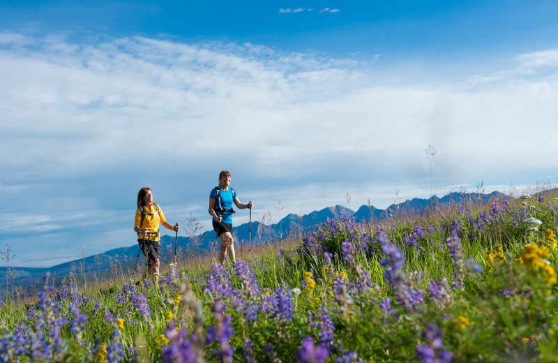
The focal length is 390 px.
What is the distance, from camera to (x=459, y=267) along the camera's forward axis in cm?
286

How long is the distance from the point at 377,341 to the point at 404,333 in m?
0.17

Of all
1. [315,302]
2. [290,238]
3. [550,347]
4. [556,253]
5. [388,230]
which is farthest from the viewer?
[290,238]

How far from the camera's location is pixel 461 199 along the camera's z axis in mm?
10203

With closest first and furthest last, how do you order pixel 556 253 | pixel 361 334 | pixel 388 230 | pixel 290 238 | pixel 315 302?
pixel 361 334 < pixel 315 302 < pixel 556 253 < pixel 388 230 < pixel 290 238

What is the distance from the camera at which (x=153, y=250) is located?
27.9ft

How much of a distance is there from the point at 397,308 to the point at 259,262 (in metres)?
5.61

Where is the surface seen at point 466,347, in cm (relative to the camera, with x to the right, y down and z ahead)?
(95, 84, 198)

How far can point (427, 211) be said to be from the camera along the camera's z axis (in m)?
9.57

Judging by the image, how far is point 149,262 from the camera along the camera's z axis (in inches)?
336

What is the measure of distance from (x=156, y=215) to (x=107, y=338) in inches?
167

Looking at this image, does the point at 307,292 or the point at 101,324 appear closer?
the point at 307,292

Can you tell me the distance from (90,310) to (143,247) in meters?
2.70

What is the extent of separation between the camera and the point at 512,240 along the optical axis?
6809 millimetres

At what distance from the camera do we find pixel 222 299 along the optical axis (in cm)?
298

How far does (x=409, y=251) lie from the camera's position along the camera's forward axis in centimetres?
692

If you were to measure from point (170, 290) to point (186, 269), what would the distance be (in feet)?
14.8

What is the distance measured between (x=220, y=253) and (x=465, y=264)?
19.8 ft

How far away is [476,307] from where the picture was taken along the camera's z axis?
2.70 metres

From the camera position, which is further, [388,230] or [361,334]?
[388,230]

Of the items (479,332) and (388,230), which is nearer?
(479,332)

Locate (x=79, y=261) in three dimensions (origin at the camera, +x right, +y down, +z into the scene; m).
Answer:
(-5.16, 2.07, 10.12)

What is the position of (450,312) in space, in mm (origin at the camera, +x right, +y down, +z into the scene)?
(985, 749, 2238)
